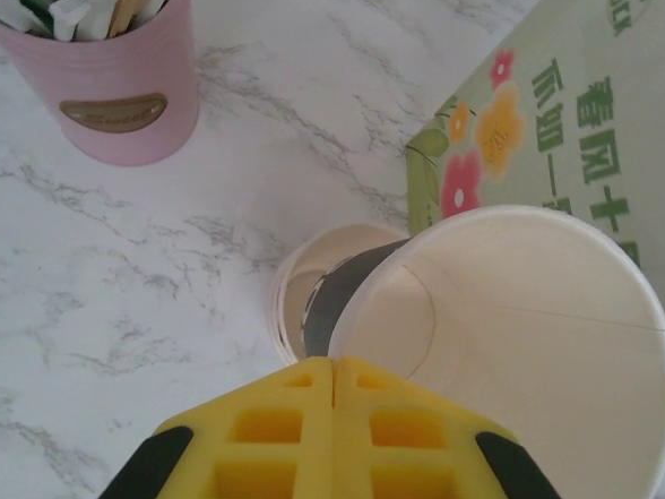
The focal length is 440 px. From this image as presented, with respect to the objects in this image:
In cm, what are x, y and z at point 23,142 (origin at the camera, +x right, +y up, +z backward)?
(-22.9, 7.9, -32.2)

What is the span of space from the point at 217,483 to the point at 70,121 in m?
0.276

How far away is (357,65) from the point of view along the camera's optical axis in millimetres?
405

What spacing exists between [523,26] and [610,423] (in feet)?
0.677

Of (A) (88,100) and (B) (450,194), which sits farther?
(B) (450,194)

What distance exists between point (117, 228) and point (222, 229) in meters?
0.077

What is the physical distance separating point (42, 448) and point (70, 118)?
21.7 cm

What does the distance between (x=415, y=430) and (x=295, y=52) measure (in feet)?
1.254

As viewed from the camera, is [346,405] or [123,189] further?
[123,189]

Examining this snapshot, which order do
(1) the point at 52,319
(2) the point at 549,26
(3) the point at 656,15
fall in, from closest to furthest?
(3) the point at 656,15, (2) the point at 549,26, (1) the point at 52,319

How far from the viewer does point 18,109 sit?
325 mm

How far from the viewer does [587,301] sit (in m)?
0.120

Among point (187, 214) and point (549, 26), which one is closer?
point (549, 26)

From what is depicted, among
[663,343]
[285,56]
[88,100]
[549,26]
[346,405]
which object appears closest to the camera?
[346,405]

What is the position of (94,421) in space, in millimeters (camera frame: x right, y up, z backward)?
(-165, -119, -304)

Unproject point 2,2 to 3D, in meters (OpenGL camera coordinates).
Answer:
(-0.116, 0.087, -0.154)

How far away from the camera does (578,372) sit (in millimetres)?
127

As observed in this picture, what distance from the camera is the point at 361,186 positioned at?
0.385 meters

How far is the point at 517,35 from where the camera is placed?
0.240 m

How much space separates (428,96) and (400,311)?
297mm

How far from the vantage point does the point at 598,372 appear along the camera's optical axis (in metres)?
0.122

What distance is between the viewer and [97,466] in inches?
11.82

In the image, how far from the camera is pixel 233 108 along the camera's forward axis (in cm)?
36.8
